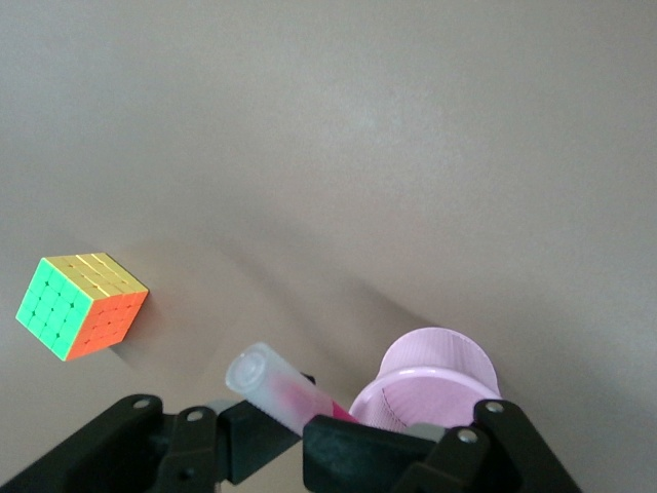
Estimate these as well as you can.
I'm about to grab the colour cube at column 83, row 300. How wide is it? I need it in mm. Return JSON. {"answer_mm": 91}
